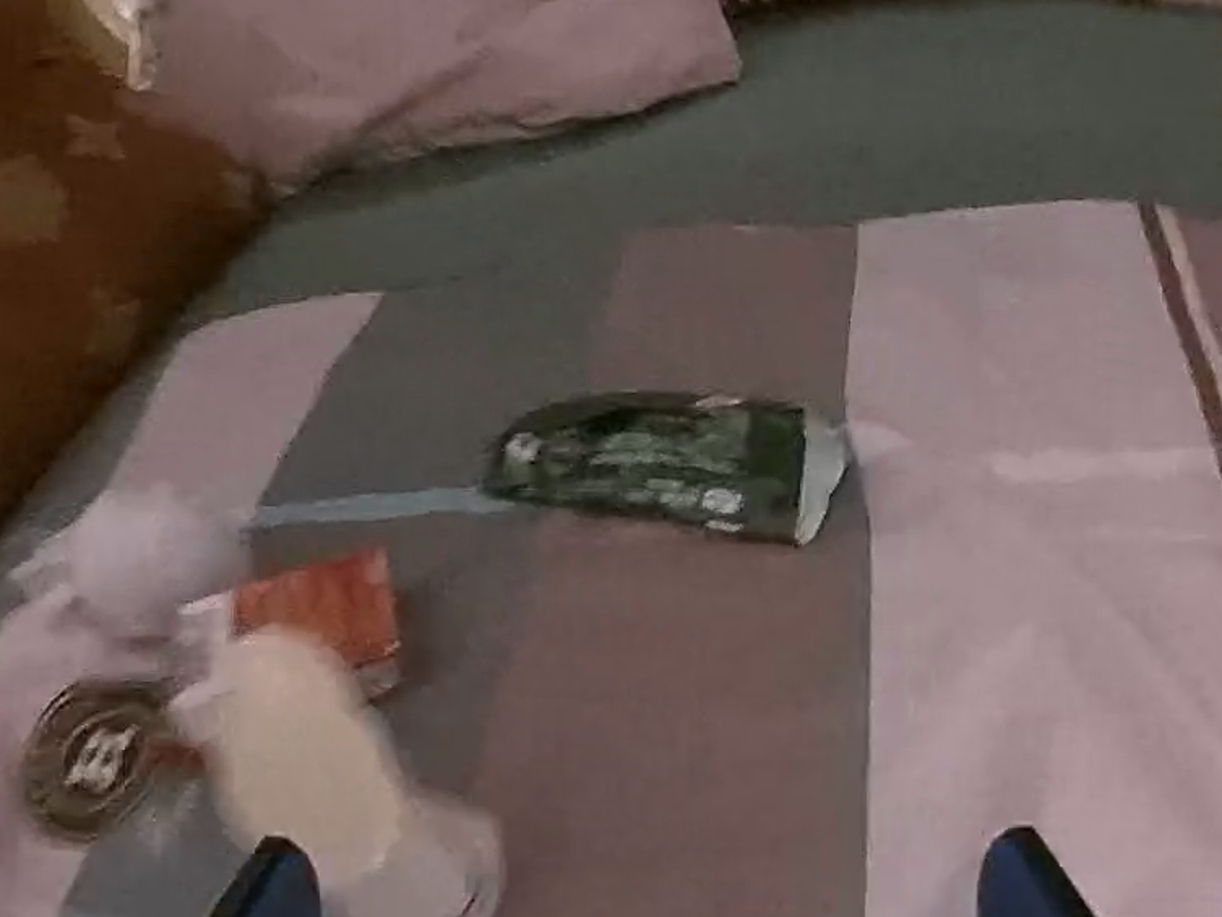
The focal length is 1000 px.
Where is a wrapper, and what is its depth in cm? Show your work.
Position in the image: (664, 464)
Opposite edges: (657, 522), (678, 394)
Apparent span = √((678 − 657)² + (522 − 394)²) = 130 px
Physical span ≈ 4.7 cm
Depth = focal length × physical span / apparent span = 1000 × 4.7 / 130 = 36.2 cm
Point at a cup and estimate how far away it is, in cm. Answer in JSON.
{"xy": [348, 813], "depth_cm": 21.0}
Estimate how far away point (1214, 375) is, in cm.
35.2
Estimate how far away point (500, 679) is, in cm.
33.4
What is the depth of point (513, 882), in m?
0.281
